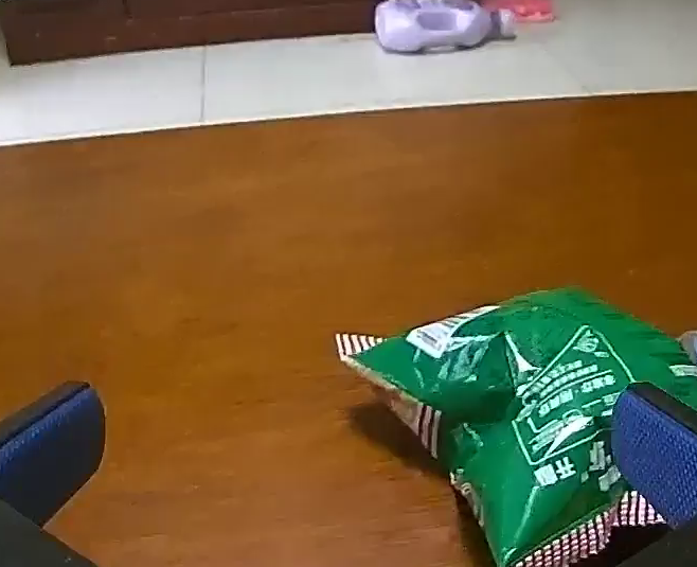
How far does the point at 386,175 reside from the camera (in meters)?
0.532

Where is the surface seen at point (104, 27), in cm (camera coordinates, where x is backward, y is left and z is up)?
(-198.3, 66.6, 68.6)

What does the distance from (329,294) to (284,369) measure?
2.42 inches

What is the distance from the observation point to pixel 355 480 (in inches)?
13.22

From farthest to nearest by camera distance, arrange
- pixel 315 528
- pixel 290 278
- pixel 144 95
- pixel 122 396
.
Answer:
pixel 144 95, pixel 290 278, pixel 122 396, pixel 315 528

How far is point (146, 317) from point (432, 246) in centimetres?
17.1

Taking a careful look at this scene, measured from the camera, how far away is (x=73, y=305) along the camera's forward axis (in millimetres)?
430

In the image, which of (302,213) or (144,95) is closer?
(302,213)

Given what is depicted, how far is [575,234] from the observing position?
0.472 m

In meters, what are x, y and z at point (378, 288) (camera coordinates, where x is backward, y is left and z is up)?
(-0.439, -0.017, -0.003)

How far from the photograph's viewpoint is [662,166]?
1.739 feet

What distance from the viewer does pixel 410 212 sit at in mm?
497

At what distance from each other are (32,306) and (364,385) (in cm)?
20.0

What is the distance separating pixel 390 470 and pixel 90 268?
22.7 centimetres

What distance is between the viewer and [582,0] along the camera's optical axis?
231.3cm

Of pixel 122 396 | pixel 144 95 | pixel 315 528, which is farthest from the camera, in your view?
pixel 144 95

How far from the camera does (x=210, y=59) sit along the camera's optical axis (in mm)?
1974

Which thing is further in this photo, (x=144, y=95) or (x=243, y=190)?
(x=144, y=95)

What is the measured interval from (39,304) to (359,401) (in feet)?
0.643

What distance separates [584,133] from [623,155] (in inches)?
1.61

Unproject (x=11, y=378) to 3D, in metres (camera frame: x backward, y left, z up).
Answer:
(-0.383, 0.175, -0.053)

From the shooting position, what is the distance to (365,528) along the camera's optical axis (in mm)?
316
